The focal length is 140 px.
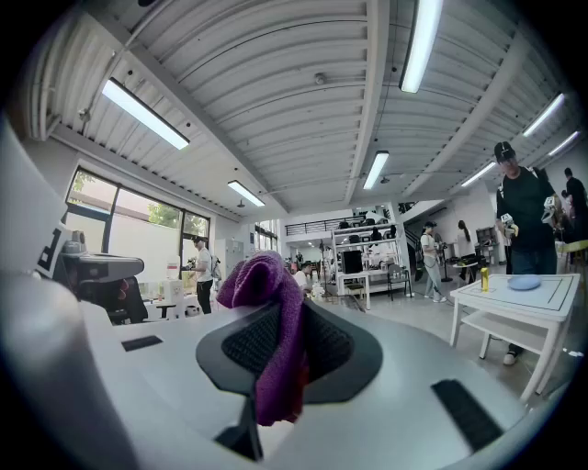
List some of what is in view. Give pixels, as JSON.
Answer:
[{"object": "cloth", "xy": [289, 330]}]

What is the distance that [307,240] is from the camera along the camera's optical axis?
4.99 m

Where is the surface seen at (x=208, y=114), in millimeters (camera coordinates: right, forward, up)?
(-1069, 1246, 1478)

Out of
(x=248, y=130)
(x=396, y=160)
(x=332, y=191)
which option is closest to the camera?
(x=248, y=130)

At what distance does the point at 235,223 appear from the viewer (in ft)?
15.98

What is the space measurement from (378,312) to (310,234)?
3.28 metres

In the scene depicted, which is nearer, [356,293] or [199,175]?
[199,175]

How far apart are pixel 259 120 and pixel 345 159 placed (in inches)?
67.29

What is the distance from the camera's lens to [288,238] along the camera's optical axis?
16.900ft

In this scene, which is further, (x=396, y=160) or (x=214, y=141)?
(x=396, y=160)

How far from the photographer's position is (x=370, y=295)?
336.4cm

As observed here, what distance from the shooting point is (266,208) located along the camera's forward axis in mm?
4639

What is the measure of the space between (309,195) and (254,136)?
7.810 feet

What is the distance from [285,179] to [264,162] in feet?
2.36

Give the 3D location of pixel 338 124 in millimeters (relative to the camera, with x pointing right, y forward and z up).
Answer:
(630, 1632, 1545)

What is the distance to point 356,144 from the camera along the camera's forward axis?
2.01m

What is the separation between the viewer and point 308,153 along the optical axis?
2.25 m

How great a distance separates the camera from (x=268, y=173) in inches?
107.02
